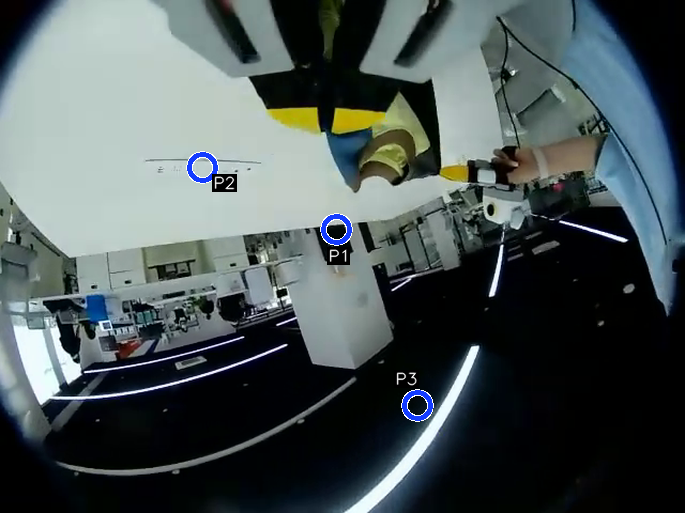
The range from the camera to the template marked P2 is 0.44 m.
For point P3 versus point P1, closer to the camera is point P3.
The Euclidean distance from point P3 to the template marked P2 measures 2.70 m.
